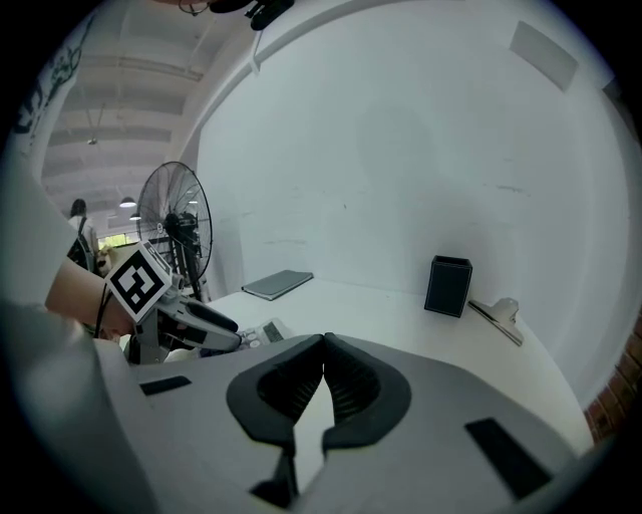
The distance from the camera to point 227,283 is 110.2 cm.
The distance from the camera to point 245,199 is 76.3 cm.
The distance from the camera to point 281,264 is 68.7 cm.
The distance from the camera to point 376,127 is 36.9 cm.
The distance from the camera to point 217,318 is 22.1 cm.
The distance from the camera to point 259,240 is 74.8 cm.
